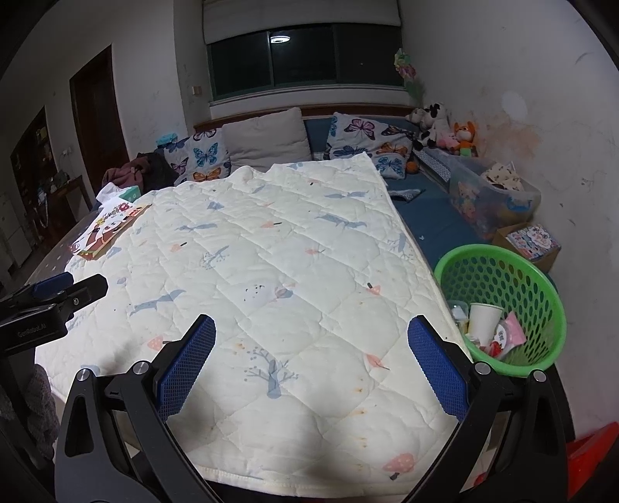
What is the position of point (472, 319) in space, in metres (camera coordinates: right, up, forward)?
(0.303, -0.131, 0.361)

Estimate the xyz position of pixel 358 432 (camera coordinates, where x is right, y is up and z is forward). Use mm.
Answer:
(38, -148, 149)

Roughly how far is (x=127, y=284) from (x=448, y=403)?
1.453 feet

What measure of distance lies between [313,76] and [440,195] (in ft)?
5.997

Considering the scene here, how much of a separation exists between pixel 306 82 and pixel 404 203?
1.818 metres

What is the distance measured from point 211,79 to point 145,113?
0.860 metres

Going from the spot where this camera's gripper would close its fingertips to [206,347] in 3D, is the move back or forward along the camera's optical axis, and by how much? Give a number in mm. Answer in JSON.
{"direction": "back", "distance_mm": 34}

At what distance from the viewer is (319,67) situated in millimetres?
1912

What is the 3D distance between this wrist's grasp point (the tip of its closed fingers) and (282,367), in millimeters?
111

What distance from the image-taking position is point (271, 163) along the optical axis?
5.051 feet

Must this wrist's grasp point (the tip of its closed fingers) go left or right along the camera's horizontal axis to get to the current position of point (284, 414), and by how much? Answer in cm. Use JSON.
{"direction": "left", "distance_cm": 2.5}

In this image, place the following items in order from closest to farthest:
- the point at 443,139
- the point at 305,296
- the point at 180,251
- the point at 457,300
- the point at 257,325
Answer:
the point at 257,325 → the point at 305,296 → the point at 180,251 → the point at 457,300 → the point at 443,139

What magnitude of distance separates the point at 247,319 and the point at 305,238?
0.164 m

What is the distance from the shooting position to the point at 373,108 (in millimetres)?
1709

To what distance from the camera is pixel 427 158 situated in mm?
1347

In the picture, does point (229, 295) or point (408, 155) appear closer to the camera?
point (229, 295)

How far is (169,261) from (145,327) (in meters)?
0.140

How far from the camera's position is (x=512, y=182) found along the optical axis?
68.6cm

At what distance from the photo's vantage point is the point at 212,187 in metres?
0.621

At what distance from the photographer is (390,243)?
34.5 centimetres

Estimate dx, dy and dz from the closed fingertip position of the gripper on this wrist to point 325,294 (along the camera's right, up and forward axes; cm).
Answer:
(1.5, -1.7, 15.0)

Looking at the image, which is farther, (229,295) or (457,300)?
(457,300)

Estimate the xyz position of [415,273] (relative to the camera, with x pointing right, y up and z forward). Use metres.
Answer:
(0.136, -0.031, 0.293)

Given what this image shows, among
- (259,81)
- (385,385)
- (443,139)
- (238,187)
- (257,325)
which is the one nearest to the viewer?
(385,385)

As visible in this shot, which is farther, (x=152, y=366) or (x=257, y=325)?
(x=257, y=325)

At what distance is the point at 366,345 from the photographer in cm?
21.8

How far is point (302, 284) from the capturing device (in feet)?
0.969
